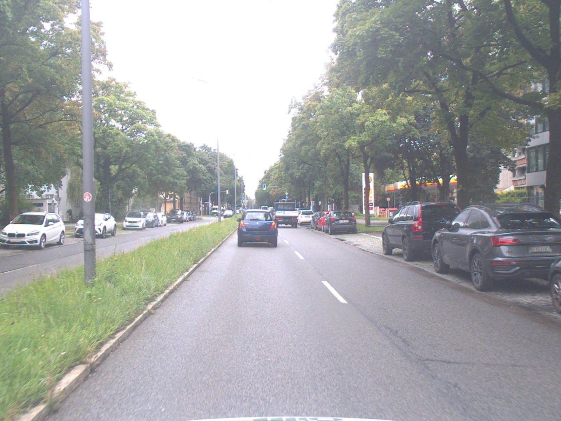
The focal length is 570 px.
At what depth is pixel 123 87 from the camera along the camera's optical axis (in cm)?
5061

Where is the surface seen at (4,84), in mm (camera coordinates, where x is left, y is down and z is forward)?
(14472, -6296, 29318)

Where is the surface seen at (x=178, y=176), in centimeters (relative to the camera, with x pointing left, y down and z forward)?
(1328, -426, 7344)

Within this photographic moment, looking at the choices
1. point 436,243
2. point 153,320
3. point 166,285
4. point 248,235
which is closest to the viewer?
point 153,320

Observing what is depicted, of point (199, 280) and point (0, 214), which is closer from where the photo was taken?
point (199, 280)

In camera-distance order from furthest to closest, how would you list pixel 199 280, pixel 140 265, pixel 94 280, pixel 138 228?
pixel 138 228 → pixel 199 280 → pixel 140 265 → pixel 94 280

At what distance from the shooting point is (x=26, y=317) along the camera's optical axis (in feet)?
20.1

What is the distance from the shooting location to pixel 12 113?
30.0 metres

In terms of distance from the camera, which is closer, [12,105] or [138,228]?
[12,105]

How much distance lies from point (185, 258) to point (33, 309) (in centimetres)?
725

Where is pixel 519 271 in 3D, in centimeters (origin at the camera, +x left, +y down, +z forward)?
(-453, 110, 1085)

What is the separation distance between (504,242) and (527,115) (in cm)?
577

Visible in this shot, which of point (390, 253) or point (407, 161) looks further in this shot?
point (407, 161)

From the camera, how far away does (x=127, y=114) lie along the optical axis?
156 feet

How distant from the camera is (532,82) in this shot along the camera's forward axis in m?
20.5

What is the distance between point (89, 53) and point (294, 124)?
40.4 metres

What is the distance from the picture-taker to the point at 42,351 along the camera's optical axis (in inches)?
183

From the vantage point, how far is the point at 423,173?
177 feet

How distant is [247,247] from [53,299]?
1590 cm

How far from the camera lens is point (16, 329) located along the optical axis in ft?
16.2

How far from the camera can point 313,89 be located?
49.5 m

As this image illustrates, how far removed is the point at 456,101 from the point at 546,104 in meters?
11.0

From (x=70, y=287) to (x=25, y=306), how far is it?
1450 millimetres
